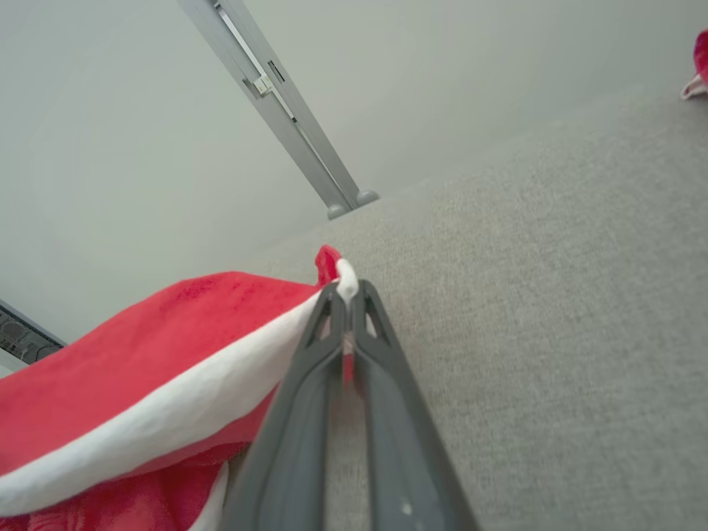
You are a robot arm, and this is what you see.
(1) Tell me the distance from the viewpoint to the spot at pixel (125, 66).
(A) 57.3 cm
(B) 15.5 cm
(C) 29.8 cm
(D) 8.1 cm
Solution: A
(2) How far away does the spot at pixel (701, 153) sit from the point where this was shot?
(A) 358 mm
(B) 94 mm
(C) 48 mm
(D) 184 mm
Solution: D
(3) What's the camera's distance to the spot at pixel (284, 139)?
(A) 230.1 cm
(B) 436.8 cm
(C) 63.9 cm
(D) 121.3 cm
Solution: C
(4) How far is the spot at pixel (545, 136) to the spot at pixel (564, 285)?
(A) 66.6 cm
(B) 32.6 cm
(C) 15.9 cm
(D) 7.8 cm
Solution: C
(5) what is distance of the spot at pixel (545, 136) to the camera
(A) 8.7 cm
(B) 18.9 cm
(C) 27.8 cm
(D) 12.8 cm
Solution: C
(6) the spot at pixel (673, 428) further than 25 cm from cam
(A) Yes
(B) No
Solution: B
